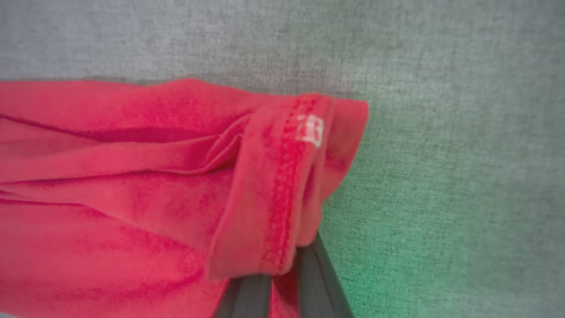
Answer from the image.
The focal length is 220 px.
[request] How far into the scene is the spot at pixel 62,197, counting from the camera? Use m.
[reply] Depth: 0.092m.
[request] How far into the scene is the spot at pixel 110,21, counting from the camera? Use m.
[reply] Depth: 0.087m.
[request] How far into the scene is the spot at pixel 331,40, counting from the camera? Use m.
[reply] Depth: 0.079m.
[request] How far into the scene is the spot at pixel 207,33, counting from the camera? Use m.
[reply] Depth: 0.083m.
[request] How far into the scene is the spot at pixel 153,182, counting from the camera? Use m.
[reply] Depth: 0.085m.
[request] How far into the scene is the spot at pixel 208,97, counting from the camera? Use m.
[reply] Depth: 0.080m.
